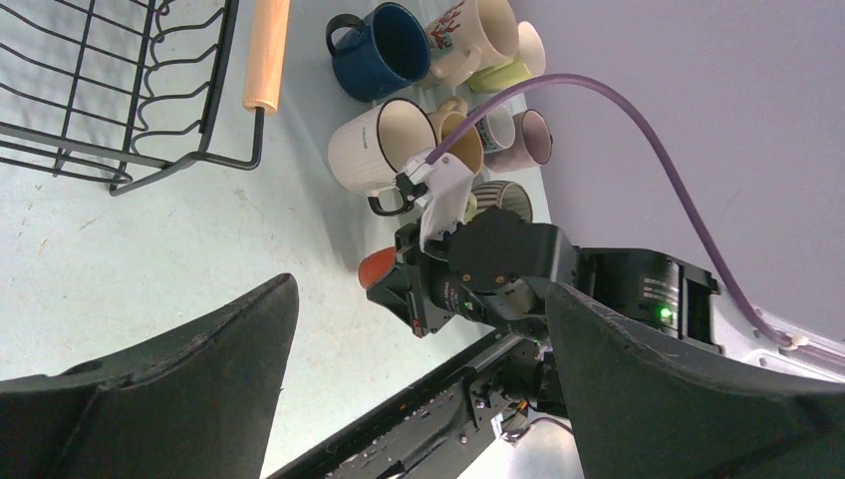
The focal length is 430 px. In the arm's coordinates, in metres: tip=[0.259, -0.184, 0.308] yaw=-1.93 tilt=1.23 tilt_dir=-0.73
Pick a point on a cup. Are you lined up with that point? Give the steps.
Cup: at (389, 37)
Where the gripper would land if lowered straight down: (170, 311)
Gap right in the image ~ 0.183 m
Gap up in the image ~ 0.321 m
Image right, in the arm's axes = (cos(yaw), sin(yaw)) = (cos(-1.93), sin(-1.93)) = (-0.352, -0.936)
Image up, in the arm's axes = (-sin(yaw), cos(yaw)) = (0.936, -0.352)
Move = gap right * image right + gap up * image up = 0.183 * (-0.352, -0.936) + 0.321 * (0.936, -0.352) = (0.236, -0.284) m
Target = tip + move = (0.259, -0.184) + (0.236, -0.284) = (0.495, -0.468) m
Distance to move = sqrt(0.236**2 + (-0.284)**2) = 0.369 m
Lined up (within 0.02 m)? 0.369 >= 0.02, so no
